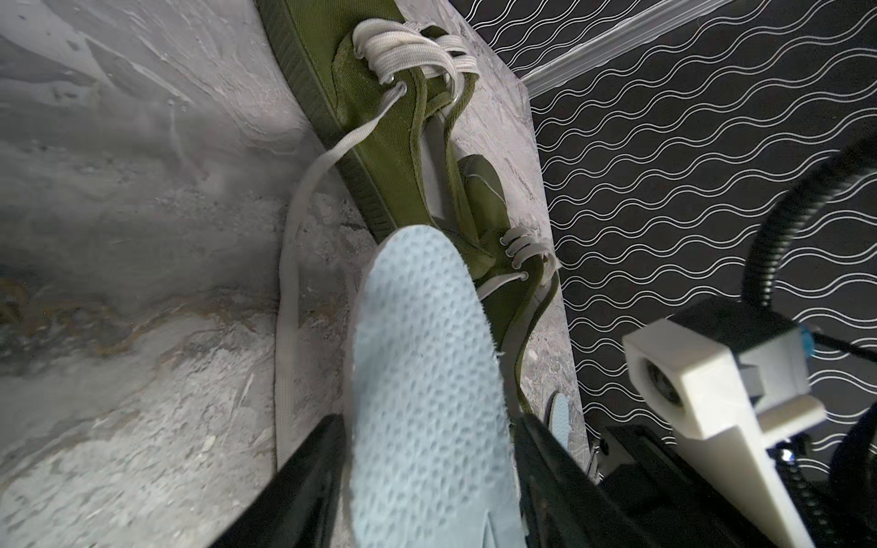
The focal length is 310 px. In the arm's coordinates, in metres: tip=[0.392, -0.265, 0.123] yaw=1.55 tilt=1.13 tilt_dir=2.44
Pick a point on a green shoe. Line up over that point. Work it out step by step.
Green shoe: pixel (519, 284)
Going straight down, the gripper lands at: (432, 433)
Error right in the image: about 0.154 m
Error up in the image: about 0.077 m
Image right, in the arm's axes = (cos(yaw), sin(yaw)) = (cos(1.55), sin(1.55)) = (0.021, 1.000)
Image up, in the arm's axes = (-sin(yaw), cos(yaw)) = (-1.000, 0.021)
Move = error right * image right + error up * image up = 0.154 * (0.021, 1.000) + 0.077 * (-1.000, 0.021) = (-0.074, 0.156) m
Target = tip + move = (0.392, -0.265) + (-0.074, 0.156) = (0.318, -0.109) m
Distance to move = sqrt((-0.074)^2 + 0.156^2) = 0.173 m
Already lined up (within 0.02 m)? 0.173 >= 0.02, so no
